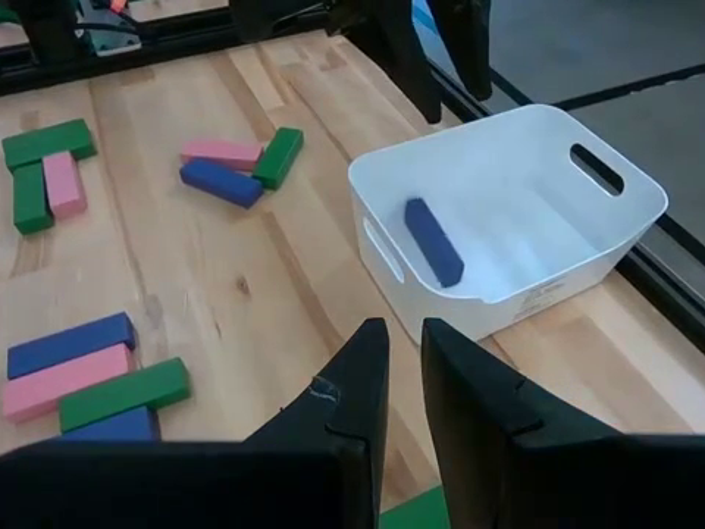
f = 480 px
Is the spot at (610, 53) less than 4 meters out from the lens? Yes
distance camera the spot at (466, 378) 0.075 meters
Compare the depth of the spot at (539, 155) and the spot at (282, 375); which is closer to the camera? The spot at (282, 375)
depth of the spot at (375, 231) 0.330 meters
